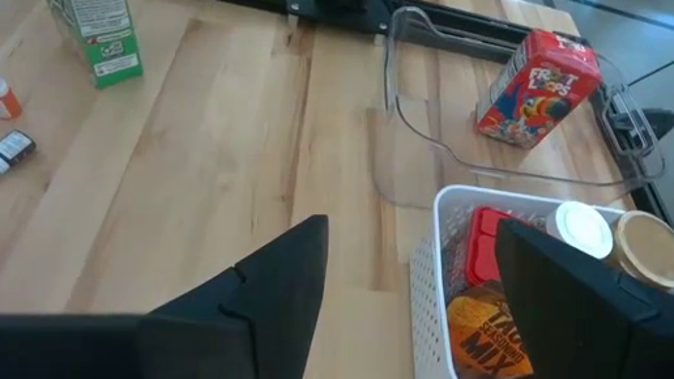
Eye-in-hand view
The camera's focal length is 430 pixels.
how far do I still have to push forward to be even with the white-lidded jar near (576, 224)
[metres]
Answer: 0.163
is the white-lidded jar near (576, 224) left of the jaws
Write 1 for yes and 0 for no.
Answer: 0
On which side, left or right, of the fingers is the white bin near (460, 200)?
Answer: right
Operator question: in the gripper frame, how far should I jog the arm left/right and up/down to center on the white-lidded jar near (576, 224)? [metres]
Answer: right: 0.125; down: 0.089
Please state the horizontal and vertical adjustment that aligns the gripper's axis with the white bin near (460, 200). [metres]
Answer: right: 0.049; down: 0.086
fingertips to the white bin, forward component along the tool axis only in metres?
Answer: 0.194
